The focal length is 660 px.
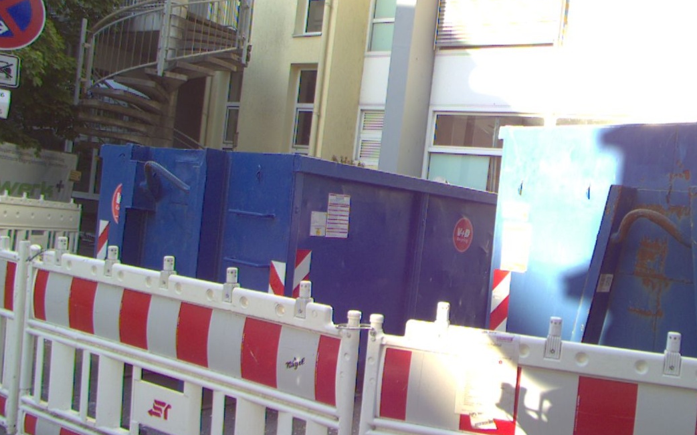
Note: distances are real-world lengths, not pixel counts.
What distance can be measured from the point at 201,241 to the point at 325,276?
86 centimetres

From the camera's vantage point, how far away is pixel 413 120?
1168 centimetres

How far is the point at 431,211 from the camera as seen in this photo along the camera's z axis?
5290 millimetres

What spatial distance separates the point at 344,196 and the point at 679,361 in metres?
2.40

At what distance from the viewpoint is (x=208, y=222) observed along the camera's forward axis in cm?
467

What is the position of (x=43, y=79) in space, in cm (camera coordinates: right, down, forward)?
(-444, -197, 1073)

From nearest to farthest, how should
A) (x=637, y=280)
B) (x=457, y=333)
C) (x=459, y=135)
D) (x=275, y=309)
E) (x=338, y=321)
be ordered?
(x=637, y=280)
(x=275, y=309)
(x=338, y=321)
(x=457, y=333)
(x=459, y=135)

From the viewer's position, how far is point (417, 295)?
523 centimetres

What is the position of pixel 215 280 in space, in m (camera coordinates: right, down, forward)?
(-0.89, 0.42, 4.74)

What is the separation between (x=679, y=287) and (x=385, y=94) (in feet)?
32.3

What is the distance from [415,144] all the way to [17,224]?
614 cm

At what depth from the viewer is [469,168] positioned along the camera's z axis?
1150 centimetres

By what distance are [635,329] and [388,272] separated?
205 centimetres

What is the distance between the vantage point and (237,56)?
11.5 m

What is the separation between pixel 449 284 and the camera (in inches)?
219

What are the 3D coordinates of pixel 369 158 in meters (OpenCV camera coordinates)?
(0.44, -1.10, 12.86)

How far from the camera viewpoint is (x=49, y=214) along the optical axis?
35.3 ft

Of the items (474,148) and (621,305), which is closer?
(621,305)

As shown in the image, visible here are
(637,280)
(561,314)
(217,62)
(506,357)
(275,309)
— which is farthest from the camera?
(217,62)

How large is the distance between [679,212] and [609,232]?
38cm

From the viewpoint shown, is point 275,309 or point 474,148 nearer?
point 275,309

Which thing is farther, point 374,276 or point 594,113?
point 594,113

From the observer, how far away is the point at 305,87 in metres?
15.0
